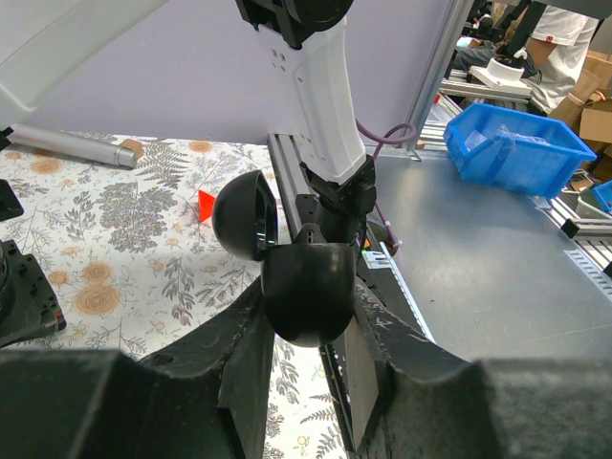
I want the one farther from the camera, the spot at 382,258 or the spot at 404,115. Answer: The spot at 404,115.
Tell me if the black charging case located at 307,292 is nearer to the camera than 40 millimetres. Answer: No.
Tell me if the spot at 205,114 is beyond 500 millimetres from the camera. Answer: Yes.
